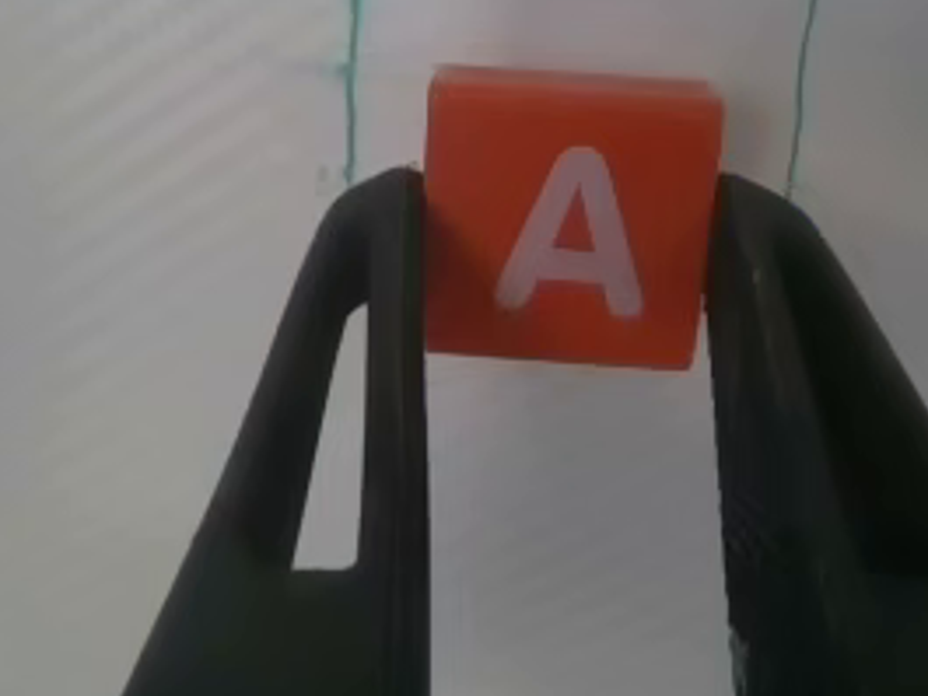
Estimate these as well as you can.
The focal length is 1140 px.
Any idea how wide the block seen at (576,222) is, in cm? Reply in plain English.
A gripper closing on the block seen at (576,222) needs an opening of about 2.8 cm.
